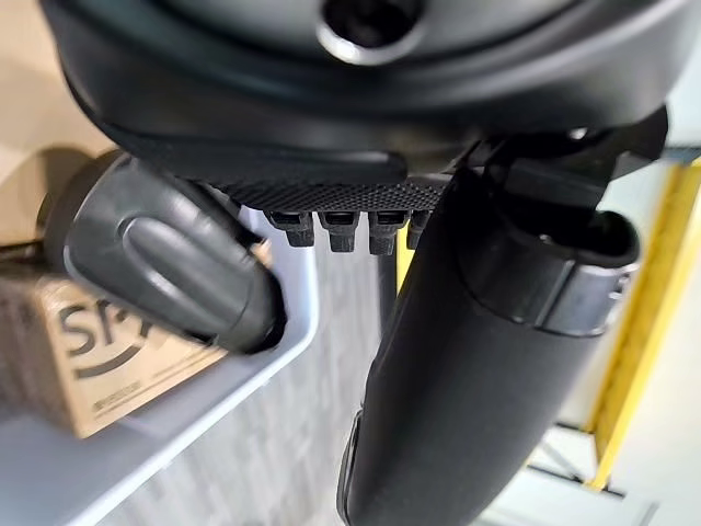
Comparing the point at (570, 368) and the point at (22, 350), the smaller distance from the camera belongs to the point at (570, 368).
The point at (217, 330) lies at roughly 367 millimeters from the camera.
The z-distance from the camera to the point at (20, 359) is 287 millimeters.
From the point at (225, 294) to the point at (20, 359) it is 176 millimeters.
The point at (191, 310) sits 339 millimeters from the camera.
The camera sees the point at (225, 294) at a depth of 371 millimeters.
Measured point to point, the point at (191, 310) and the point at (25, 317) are 121 millimeters apart.
